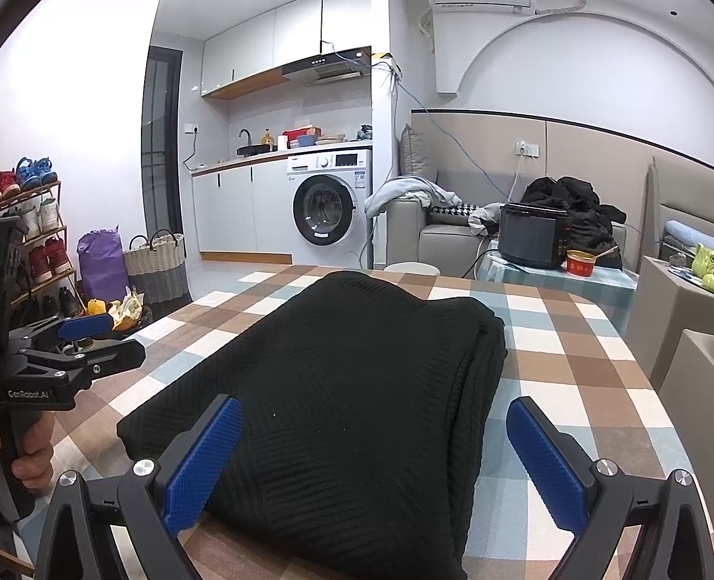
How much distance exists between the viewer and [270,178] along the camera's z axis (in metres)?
2.62

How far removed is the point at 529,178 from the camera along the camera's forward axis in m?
2.29

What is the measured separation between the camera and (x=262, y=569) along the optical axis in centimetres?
12.6

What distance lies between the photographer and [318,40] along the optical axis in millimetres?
2158

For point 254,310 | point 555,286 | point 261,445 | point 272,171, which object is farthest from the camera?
point 272,171

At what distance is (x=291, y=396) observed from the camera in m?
0.26

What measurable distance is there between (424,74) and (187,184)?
263.8cm

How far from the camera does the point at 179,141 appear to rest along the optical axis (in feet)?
8.91

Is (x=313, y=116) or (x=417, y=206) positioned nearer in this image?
(x=417, y=206)

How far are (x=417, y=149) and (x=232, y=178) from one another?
1.77m

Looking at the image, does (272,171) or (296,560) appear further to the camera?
(272,171)

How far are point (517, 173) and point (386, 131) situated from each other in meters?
1.18

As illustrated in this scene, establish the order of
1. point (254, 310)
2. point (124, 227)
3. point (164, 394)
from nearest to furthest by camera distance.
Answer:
point (164, 394), point (254, 310), point (124, 227)

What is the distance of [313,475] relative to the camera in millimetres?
169

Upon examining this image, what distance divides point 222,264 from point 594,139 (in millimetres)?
3740

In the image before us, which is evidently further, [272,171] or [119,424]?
[272,171]

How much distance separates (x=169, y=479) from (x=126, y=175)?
7.927 feet

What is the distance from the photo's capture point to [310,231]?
97.52 inches

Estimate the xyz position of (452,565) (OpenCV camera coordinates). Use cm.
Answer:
(4.5, 13.4, 10.7)

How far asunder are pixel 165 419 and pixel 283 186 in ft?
8.55

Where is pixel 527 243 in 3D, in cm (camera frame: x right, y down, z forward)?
(66.0, -19.2, 110.5)

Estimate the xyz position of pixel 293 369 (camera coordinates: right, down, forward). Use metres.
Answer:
(-0.064, 0.078, 0.303)

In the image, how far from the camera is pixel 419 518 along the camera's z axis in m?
0.13
